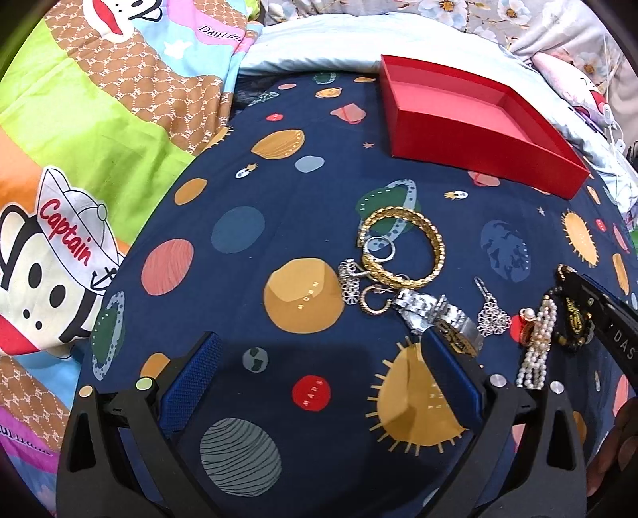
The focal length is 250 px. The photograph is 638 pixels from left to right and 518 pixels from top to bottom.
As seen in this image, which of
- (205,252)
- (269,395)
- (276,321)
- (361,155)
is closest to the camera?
(269,395)

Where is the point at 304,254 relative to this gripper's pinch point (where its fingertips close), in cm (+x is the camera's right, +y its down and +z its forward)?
(-0.9, -3.7, 2.3)

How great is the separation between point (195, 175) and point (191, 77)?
25.0 centimetres

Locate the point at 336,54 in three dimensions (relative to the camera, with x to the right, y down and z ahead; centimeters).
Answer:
(2.9, -34.2, 30.4)

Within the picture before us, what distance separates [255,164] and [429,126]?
0.153m

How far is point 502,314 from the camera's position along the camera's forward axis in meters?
0.122

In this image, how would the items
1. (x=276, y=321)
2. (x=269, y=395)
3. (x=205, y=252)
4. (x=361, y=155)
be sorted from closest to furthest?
(x=269, y=395) → (x=276, y=321) → (x=205, y=252) → (x=361, y=155)

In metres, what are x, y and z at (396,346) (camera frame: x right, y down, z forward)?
(0.042, 0.047, 0.122)

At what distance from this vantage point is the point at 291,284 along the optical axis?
0.144 metres

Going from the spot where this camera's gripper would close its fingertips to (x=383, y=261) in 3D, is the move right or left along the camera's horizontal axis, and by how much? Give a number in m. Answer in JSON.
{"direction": "right", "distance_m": 0.040}

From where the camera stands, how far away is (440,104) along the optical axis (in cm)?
26.4

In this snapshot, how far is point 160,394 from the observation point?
0.060 meters

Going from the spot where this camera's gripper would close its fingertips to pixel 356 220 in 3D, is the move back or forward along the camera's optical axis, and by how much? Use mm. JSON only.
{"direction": "forward", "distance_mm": 34}

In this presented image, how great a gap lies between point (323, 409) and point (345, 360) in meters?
0.029

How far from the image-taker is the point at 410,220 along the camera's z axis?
0.534 feet

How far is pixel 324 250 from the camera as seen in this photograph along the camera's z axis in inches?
6.08

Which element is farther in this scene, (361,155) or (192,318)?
(361,155)

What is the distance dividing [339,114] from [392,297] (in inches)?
8.61

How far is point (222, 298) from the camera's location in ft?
0.463

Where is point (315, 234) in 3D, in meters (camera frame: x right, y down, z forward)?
(-0.002, -0.016, 0.161)

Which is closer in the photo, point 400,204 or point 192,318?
point 192,318

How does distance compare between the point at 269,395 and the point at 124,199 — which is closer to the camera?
the point at 269,395

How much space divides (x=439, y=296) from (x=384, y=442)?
8.9 centimetres

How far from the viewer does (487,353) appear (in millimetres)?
113

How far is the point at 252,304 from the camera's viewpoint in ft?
0.454

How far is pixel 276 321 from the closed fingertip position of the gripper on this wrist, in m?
0.023

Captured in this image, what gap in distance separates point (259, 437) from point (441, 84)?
1.571 ft
